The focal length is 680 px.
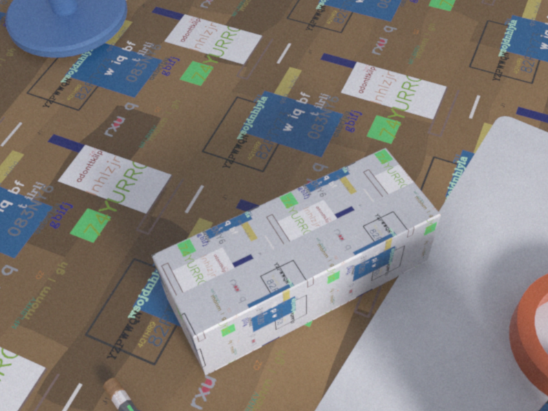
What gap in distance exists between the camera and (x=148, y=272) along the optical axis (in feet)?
1.822

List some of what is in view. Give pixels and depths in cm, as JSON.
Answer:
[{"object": "box", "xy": [296, 257], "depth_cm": 47.8}]

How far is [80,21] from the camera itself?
2.341 ft

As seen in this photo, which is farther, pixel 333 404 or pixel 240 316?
pixel 333 404

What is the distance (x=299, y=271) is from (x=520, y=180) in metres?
0.241

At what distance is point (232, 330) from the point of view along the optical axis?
46.9 cm

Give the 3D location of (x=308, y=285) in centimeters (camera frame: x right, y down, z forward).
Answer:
(2.4, 5.6, 47.4)

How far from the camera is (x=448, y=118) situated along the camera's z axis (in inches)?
25.11

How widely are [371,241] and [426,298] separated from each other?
0.277ft

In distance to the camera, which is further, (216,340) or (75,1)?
(75,1)

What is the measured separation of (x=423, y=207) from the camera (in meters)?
0.499

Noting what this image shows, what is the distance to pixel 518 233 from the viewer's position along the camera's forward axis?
1.848ft

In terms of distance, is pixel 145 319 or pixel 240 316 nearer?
pixel 240 316

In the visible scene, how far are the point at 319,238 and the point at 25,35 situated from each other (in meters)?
0.413

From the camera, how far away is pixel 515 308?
0.511 metres

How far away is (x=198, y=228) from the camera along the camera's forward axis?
1.896 ft

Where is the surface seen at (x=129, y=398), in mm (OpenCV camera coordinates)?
(-104, 139, 490)

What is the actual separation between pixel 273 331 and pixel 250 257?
64 mm
